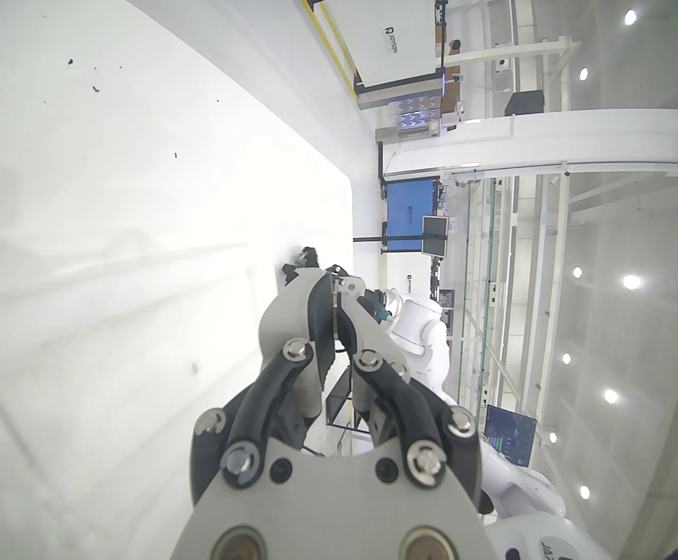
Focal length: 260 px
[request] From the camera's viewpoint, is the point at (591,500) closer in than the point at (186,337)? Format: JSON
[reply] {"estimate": false}
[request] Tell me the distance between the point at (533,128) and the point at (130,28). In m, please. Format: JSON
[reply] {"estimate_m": 5.00}
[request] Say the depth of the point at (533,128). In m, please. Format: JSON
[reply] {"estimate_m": 3.48}
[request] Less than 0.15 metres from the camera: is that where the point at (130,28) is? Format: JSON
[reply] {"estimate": false}
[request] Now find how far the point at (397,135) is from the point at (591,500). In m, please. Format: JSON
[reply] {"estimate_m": 7.34}
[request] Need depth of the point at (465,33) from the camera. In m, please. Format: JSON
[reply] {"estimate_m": 4.75}
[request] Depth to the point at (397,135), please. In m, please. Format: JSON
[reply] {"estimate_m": 4.08}
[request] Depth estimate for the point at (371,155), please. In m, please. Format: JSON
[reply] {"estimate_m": 4.07}
